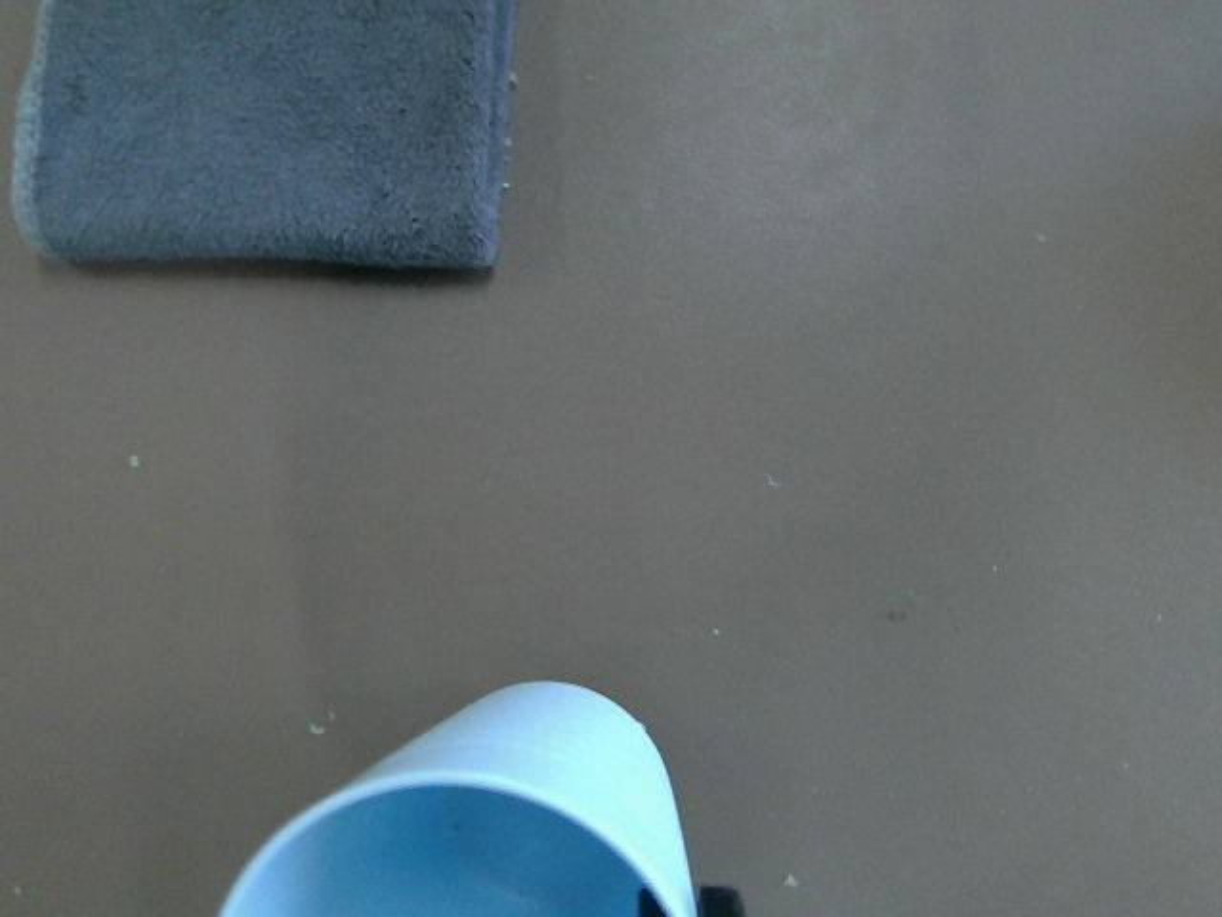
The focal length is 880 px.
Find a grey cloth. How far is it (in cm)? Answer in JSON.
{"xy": [218, 128], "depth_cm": 22.8}
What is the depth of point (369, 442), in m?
0.230
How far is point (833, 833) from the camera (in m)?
0.216
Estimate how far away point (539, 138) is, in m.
0.235
